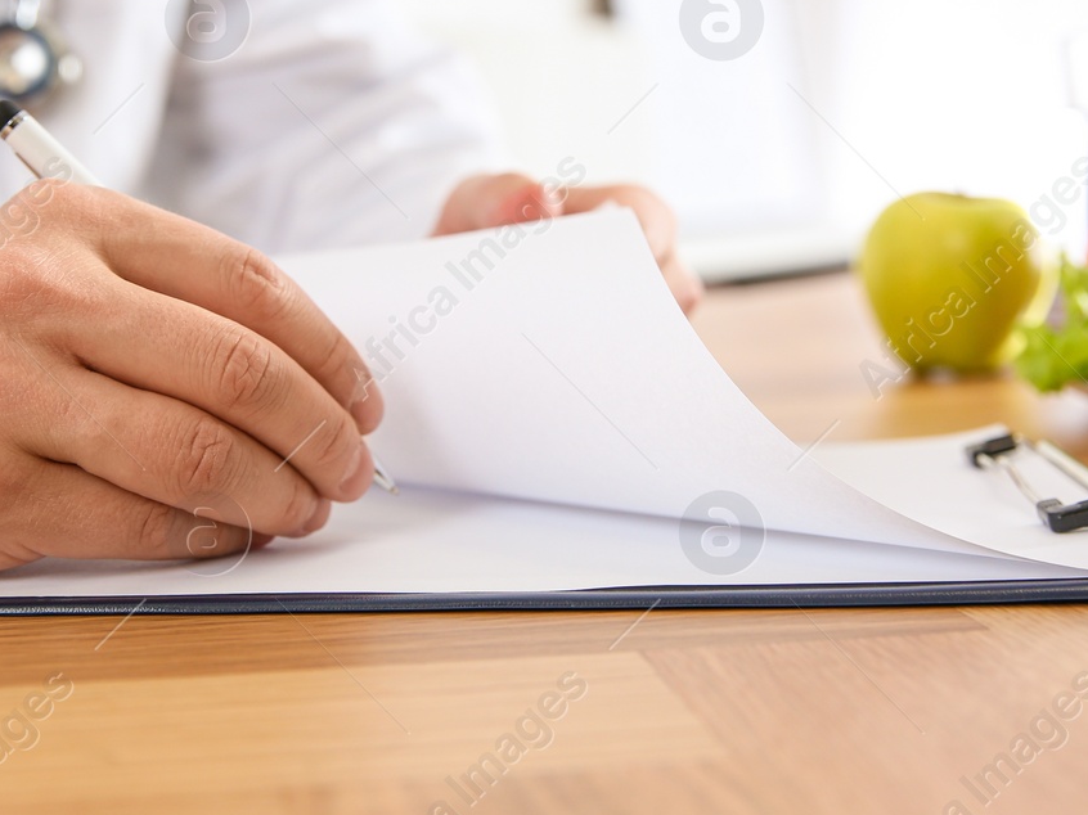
**Question:** Compute the depth of the black clipboard clip in camera coordinates. Roughly is fine.
**Answer:** From where the picture was taken, the black clipboard clip is about 36 cm away.

**Question:** Could you work out the distance between the black clipboard clip at 1052,505 and the curled paper page at 574,382? Roughly is fine.
**Answer:** The distance separating the black clipboard clip at 1052,505 and the curled paper page at 574,382 is roughly 11 cm.

**Question:** Hey, how wide's the green apple? Roughly is fine.
**Answer:** The span of the green apple from edge to edge is 7 cm.

